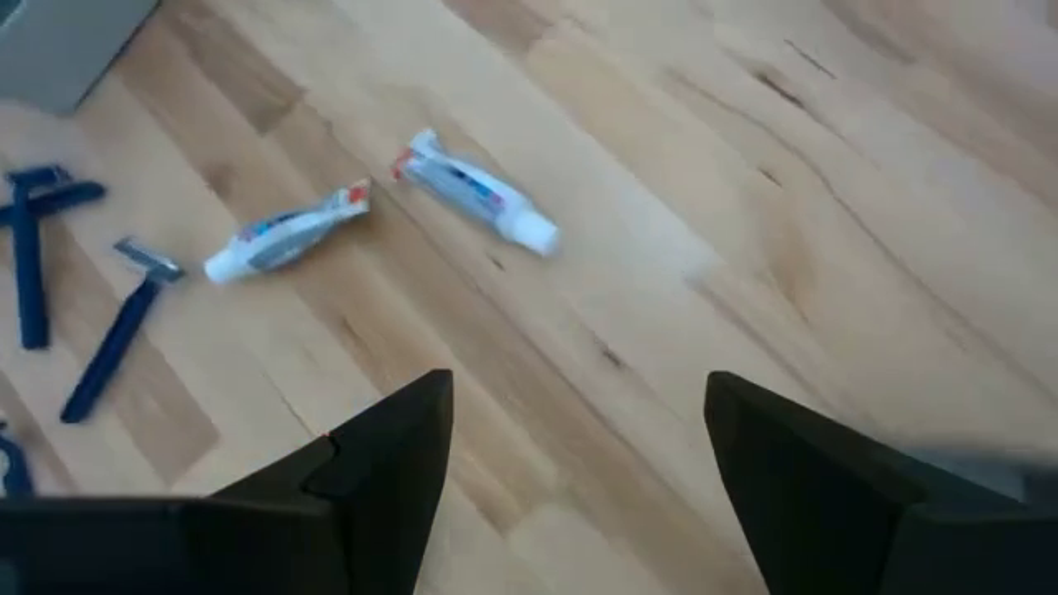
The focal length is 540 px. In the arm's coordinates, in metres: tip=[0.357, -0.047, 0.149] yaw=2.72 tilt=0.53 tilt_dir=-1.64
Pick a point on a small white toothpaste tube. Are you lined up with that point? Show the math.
Small white toothpaste tube: at (460, 182)
Where the gripper would land: (615, 380)
Gap right in the picture ≈ -0.077 m
Gap up in the picture ≈ 0.100 m
Picture right, in the arm's axes = (cos(yaw), sin(yaw)) = (cos(2.72), sin(2.72)) = (-0.912, 0.409)
Picture up, in the arm's axes = (-sin(yaw), cos(yaw)) = (-0.409, -0.912)
Move = gap right · picture right + gap up · picture up = -0.077 · (-0.912, 0.409) + 0.100 · (-0.409, -0.912) = (0.029, -0.123) m
Target = tip + move = (0.357, -0.047) + (0.029, -0.123) = (0.386, -0.170) m
Length of the move = √(0.029² + (-0.123)²) = 0.126 m
Lined up (within 0.02 m)? 0.126 ≥ 0.02, so no
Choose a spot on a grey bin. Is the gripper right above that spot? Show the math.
Grey bin: at (63, 35)
Where the gripper would land: (615, 380)
Gap right in the picture ≈ -0.310 m
Gap up in the picture ≈ 0.195 m
Picture right, in the arm's axes = (cos(yaw), sin(yaw)) = (cos(2.72), sin(2.72)) = (-0.912, 0.409)
Picture up, in the arm's axes = (-sin(yaw), cos(yaw)) = (-0.409, -0.912)
Move = gap right · picture right + gap up · picture up = -0.310 · (-0.912, 0.409) + 0.195 · (-0.409, -0.912) = (0.203, -0.305) m
Target = tip + move = (0.357, -0.047) + (0.203, -0.305) = (0.560, -0.352) m
Length of the move = √(0.203² + (-0.305)²) = 0.366 m
Lined up (within 0.02 m)? 0.366 ≥ 0.02, so no
